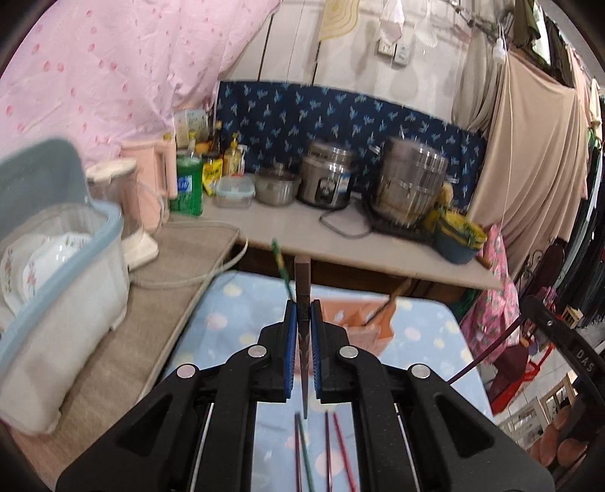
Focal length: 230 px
Say whether the spot at [330, 312] sits closer to the lens than the spot at [357, 136] does. Answer in JSON.
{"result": true}
whats closer to the camera the spot at [140, 357] or the spot at [338, 268]
Answer in JSON.
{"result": "spot at [140, 357]"}
Which has the larger depth value, the spot at [229, 125] or the spot at [119, 143]? Answer in JSON.
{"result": "spot at [229, 125]"}
Compute the depth of the spot at [416, 96] in camera coordinates. Use centimetres. Round it. Answer in JSON.
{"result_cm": 96}
If you stretched a string from the spot at [357, 136] straight to the spot at [416, 96], how long would it be? Use centimetres. Round it. Answer in JSON.
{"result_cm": 45}
how far between the spot at [338, 268] and the spot at [229, 125]
Use centimetres. Round it. Answer in JSON.
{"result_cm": 90}
